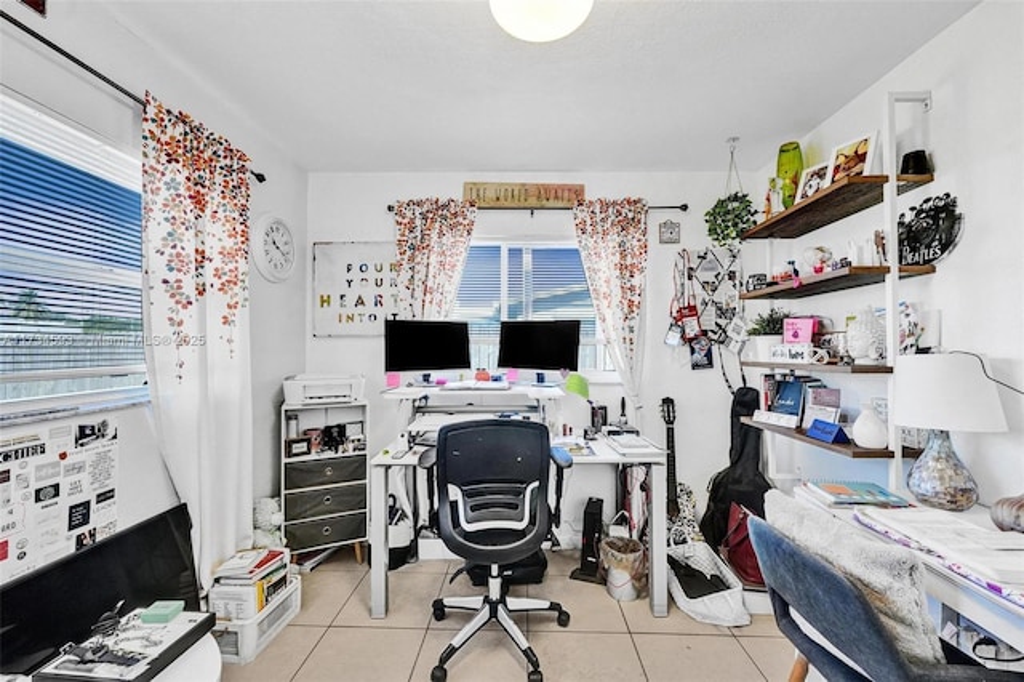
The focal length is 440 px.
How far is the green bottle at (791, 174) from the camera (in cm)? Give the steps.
Edge pixels: (792, 141), (785, 209)
Physical size: about 36.1 cm
Size in the image = sqrt((792 - 785)^2 + (209 - 141)^2) = 68 px
Distance from the camera = focal length * physical size / size in the image = 440 * 36.1 / 68 = 233.6 cm
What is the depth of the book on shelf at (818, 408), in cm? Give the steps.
Edge pixels: (807, 386), (807, 428)
Physical size: about 20.7 cm
Size in the image = 428 - 386 = 42 px
Distance from the camera = focal length * physical size / size in the image = 440 * 20.7 / 42 = 216.9 cm
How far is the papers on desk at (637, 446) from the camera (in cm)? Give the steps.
Edge pixels: (606, 438), (661, 451)
Physical size: about 31.2 cm
Size in the image = sqrt((661 - 606)^2 + (451 - 438)^2) = 57 px
Distance from the camera = focal length * physical size / size in the image = 440 * 31.2 / 57 = 240.8 cm
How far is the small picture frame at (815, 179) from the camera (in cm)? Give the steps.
Edge pixels: (828, 163), (797, 201)
Physical size: about 23.6 cm
Size in the image = sqrt((828 - 797)^2 + (201 - 163)^2) = 49 px
Distance from the camera = focal length * physical size / size in the image = 440 * 23.6 / 49 = 211.9 cm
